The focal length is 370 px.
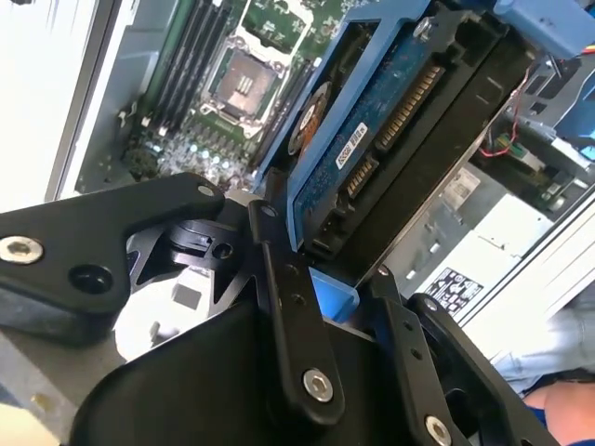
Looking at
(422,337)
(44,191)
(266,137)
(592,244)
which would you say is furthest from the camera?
(592,244)

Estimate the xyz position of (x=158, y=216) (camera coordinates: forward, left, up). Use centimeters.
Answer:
(8.9, 3.3, 0.1)

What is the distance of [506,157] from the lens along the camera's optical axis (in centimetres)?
40.7

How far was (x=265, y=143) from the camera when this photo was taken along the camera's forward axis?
0.445 m

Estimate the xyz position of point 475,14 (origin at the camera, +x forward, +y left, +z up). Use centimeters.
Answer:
(8.7, -4.3, 4.9)

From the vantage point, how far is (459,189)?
382mm

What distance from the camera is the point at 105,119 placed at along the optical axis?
1.127ft

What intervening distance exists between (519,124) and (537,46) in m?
0.316

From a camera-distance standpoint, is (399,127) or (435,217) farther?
(435,217)

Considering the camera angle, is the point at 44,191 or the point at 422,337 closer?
the point at 422,337

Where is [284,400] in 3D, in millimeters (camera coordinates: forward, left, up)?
(62, 2, -30)

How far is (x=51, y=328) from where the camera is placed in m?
0.061

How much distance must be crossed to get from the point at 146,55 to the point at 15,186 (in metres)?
0.282

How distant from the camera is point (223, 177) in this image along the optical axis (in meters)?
0.464

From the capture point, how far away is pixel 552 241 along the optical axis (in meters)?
0.343

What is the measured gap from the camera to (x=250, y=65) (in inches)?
15.83

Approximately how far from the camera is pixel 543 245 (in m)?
0.346

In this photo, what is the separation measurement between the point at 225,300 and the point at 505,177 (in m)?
0.391

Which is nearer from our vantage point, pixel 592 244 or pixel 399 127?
pixel 399 127

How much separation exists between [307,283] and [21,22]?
49.6 cm

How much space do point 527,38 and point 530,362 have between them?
983mm

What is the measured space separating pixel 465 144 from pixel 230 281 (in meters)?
0.076

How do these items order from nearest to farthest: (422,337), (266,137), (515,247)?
(422,337) → (515,247) → (266,137)
